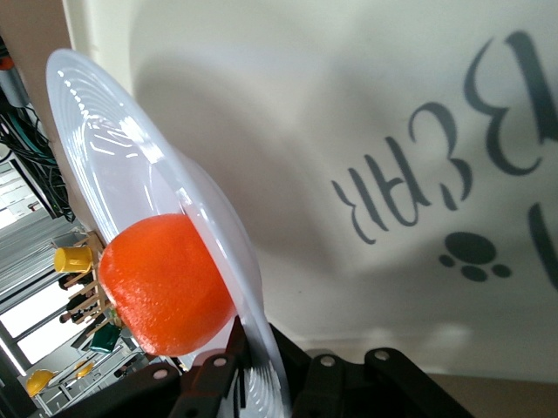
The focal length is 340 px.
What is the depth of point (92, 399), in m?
0.097
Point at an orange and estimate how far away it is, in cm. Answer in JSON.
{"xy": [161, 280], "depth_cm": 13.8}
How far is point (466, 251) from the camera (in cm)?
10.8
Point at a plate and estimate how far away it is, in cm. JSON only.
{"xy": [132, 178], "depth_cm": 21.4}
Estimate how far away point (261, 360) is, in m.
0.129
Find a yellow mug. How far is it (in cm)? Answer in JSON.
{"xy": [71, 259], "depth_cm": 86.9}
